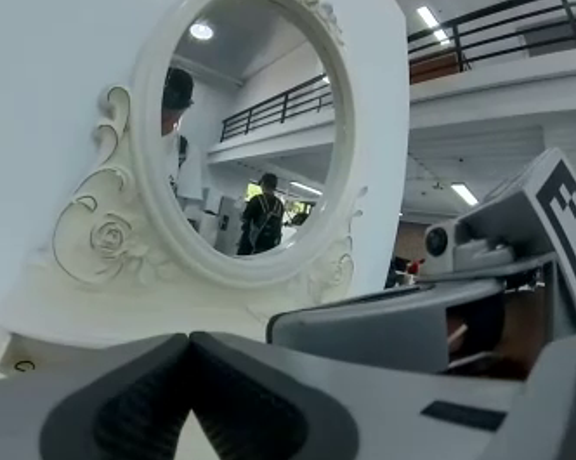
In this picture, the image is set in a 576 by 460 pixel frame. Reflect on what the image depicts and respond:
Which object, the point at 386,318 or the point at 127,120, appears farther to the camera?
the point at 127,120

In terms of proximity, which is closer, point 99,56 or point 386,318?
point 386,318

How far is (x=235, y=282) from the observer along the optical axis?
0.472 m

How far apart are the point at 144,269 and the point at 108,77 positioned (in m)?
0.330

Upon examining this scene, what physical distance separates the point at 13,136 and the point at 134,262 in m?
0.285

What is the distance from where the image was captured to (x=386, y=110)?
2.734 feet

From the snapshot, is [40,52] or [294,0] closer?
[40,52]

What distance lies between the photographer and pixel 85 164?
31.0cm

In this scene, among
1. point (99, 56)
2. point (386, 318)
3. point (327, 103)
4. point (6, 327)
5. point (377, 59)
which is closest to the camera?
point (386, 318)

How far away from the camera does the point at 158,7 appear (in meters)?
0.331

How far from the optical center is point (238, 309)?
49.8 cm

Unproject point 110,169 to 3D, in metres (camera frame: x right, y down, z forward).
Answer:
(-0.247, -0.085, 0.303)

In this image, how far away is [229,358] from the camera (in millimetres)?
82

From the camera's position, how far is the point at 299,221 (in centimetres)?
61.9

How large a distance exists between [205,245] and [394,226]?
72.8 centimetres

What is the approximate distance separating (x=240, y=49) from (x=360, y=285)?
2.290 ft

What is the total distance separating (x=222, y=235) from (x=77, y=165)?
284mm

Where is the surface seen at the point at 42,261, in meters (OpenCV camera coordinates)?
(-0.337, 0.057, 0.261)

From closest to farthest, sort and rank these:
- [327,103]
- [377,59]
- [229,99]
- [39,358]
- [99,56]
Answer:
1. [39,358]
2. [99,56]
3. [229,99]
4. [327,103]
5. [377,59]

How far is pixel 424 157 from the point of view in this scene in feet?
13.991

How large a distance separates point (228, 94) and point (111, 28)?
0.253 metres

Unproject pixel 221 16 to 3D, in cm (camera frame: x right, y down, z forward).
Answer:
(-10.0, -42.1, 40.9)

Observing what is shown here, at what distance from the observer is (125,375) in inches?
2.25
